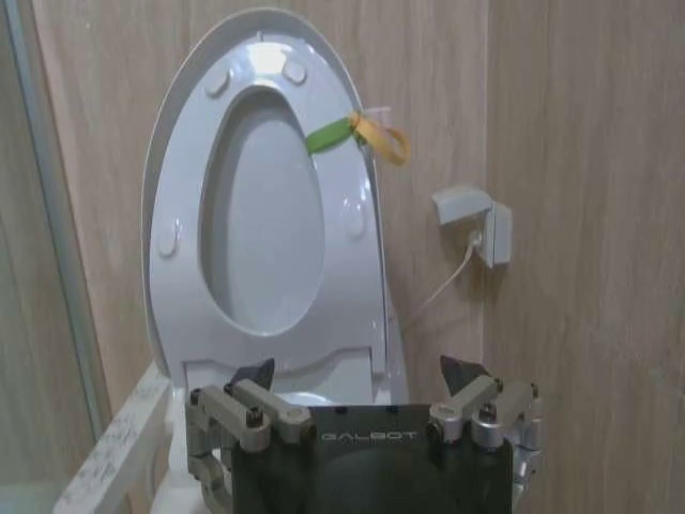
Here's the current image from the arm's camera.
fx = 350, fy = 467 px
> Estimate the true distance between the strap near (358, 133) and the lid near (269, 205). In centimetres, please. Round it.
about 19 cm
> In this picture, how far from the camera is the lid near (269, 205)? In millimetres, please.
about 606 mm
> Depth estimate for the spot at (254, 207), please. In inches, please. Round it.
about 24 in
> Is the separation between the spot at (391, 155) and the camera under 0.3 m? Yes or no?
no
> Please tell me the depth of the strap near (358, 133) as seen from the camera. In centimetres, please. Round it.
about 52 cm
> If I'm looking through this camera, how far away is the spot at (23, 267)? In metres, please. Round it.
about 0.85 m
